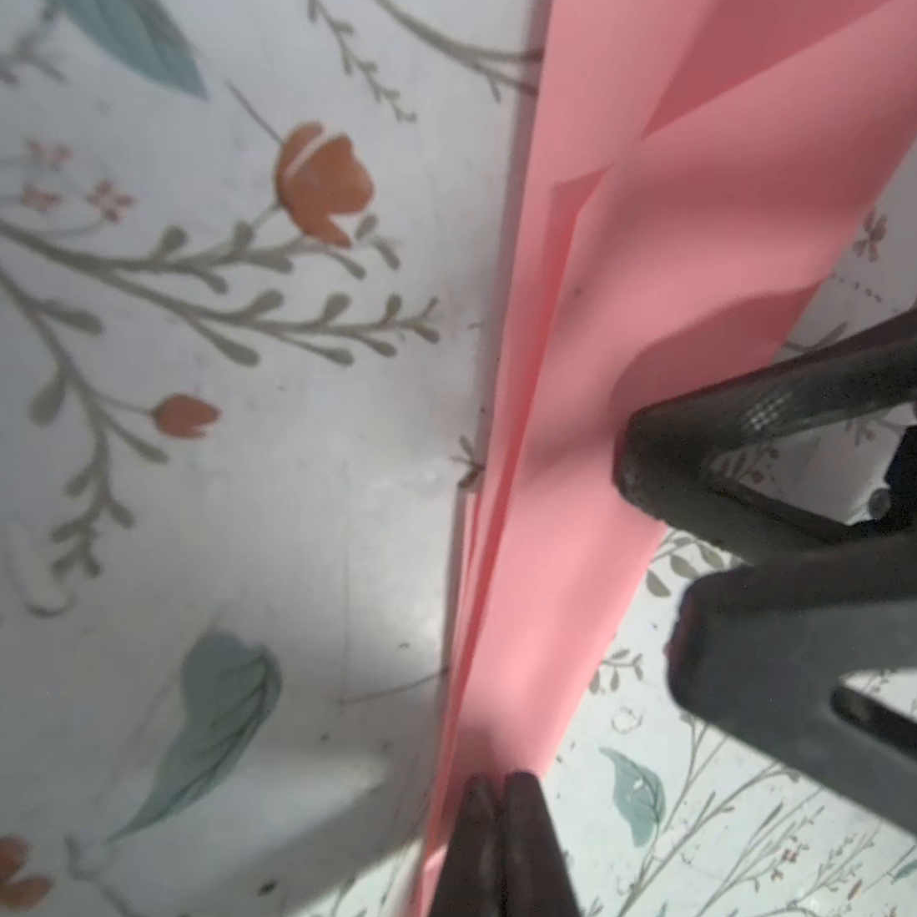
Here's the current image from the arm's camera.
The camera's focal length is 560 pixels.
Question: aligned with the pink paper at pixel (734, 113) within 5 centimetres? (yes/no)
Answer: No.

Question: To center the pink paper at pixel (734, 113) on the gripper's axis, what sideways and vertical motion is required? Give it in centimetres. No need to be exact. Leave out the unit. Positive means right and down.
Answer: [4, -10]

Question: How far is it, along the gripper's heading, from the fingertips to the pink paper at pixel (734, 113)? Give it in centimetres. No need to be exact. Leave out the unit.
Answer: 4

